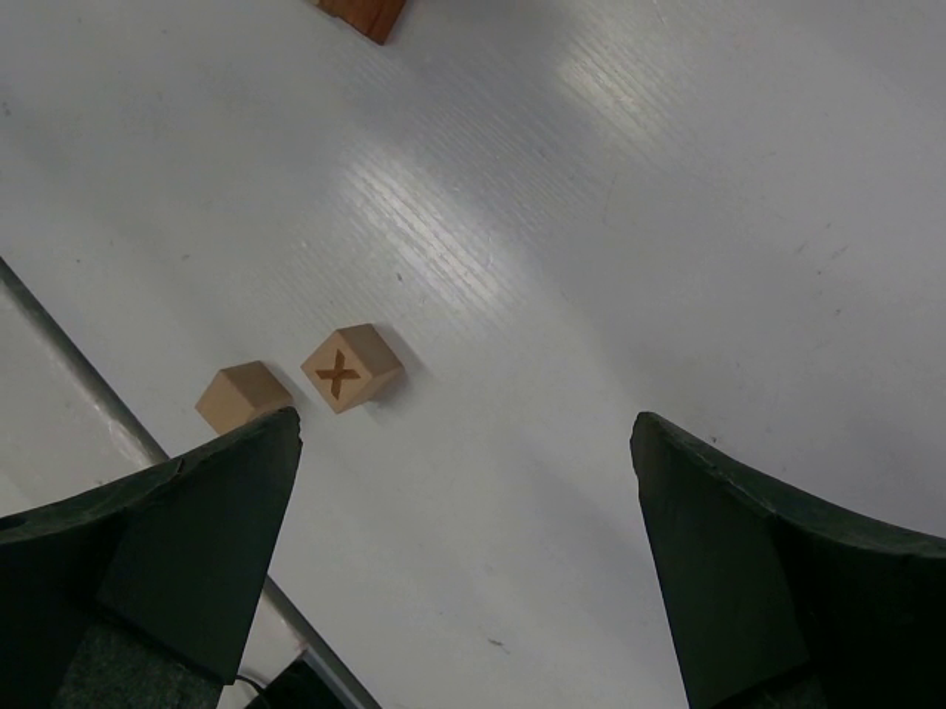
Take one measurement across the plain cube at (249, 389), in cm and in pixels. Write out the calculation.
True span ≈ 4.3 cm
Edges: (199, 412), (276, 378)
Span in the image = sqrt((276 - 199)^2 + (412 - 378)^2) = 84 px
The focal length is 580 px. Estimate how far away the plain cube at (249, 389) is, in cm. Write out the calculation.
Distance = focal length * true span / span in the image = 580 * 4.3 / 84 = 29.7 cm
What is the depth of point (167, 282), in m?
0.340
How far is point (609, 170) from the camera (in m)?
0.248
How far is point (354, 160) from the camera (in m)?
0.287
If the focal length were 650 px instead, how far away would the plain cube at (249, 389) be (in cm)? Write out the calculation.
Distance = focal length * true span / span in the image = 650 * 4.3 / 84 = 33.3 cm
